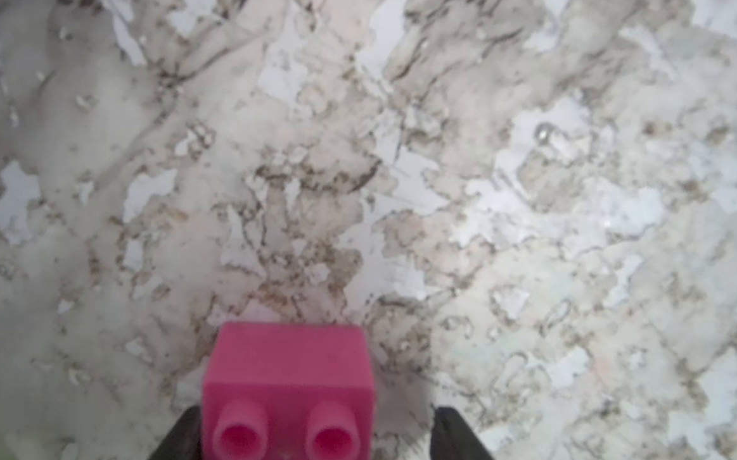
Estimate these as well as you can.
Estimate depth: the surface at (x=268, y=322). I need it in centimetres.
9.8 centimetres
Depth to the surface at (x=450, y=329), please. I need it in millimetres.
105 millimetres
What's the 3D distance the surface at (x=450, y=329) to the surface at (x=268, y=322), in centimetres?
4.2 centimetres
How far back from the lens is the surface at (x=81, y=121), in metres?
0.077 metres
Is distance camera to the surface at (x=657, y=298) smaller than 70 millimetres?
No
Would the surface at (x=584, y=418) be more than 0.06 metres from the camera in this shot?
Yes
